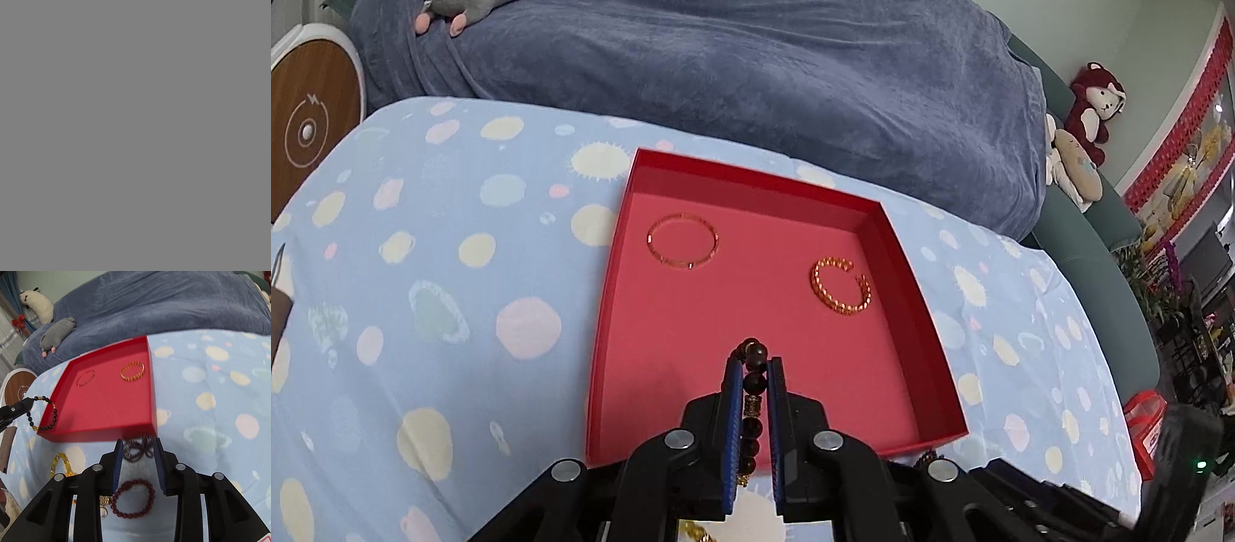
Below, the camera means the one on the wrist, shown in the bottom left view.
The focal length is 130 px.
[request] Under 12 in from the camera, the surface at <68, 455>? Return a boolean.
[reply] True
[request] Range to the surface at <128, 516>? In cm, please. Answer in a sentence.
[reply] From where the picture was taken, the surface at <128, 516> is about 12.8 cm away.
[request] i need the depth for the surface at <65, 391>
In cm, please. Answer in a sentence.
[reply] Seen from the camera, the surface at <65, 391> lies at a depth of 31.7 cm.
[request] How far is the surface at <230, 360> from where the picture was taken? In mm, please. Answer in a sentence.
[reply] Along the camera's viewing axis, the surface at <230, 360> is 225 mm out.
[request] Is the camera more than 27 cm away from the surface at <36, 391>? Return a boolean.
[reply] True
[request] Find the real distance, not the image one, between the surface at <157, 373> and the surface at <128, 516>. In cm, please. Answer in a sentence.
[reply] From the surface at <157, 373> to the surface at <128, 516> it is 26.4 cm.
